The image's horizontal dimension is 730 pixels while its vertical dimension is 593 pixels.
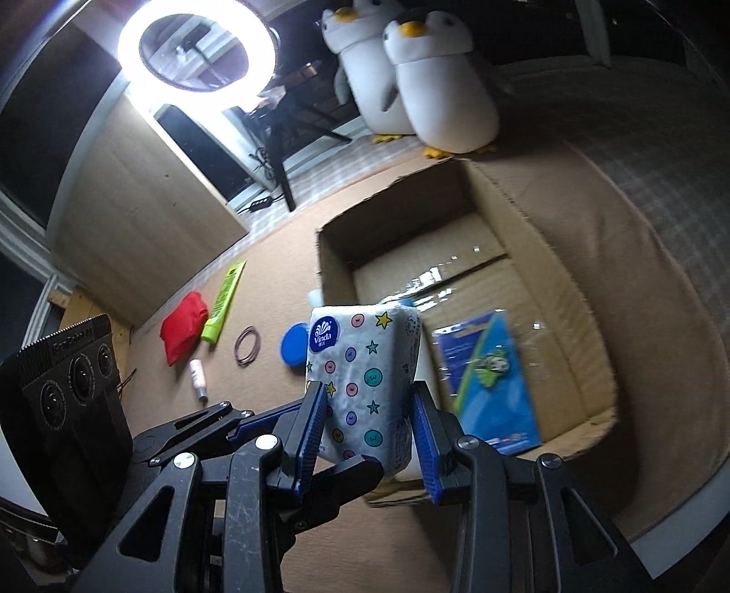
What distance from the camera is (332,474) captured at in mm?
93

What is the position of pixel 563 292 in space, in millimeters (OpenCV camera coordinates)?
(135, -17, 159)

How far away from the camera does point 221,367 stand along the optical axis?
0.378 meters

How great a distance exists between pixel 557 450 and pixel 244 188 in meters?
0.726

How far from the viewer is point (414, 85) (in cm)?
24.8

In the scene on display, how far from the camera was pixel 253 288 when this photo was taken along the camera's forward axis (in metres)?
0.416

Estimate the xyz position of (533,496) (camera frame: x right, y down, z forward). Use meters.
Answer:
(0.049, 0.053, 0.059)

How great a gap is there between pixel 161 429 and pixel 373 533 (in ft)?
0.621

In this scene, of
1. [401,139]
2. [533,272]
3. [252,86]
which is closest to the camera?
[533,272]

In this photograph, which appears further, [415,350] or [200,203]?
[200,203]

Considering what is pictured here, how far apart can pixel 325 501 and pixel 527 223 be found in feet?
0.698

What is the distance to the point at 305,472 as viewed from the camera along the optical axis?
0.074 meters

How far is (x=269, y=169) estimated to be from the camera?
508 millimetres

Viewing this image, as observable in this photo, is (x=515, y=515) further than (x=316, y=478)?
Yes

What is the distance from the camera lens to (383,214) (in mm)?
282

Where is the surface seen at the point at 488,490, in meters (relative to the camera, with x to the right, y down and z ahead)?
(0.031, 0.044, 0.056)

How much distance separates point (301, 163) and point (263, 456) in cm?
60.7

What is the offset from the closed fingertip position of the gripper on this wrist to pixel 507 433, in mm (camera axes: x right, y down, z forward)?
(100, 48, 43)

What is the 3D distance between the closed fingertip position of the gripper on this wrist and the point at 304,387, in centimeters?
18.1

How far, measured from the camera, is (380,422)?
0.109 m

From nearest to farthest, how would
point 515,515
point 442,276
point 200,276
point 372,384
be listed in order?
point 372,384 → point 515,515 → point 442,276 → point 200,276

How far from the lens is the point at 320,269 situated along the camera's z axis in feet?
0.834

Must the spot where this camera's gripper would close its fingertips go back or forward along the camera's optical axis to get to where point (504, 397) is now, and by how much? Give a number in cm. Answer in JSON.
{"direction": "forward", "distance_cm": 5.4}

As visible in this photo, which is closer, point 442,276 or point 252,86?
point 442,276

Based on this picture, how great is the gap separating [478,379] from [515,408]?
0.037 m

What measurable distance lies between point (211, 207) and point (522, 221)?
52.0 centimetres

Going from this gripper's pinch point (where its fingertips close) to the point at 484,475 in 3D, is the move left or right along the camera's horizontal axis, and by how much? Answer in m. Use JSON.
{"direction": "right", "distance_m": 0.031}
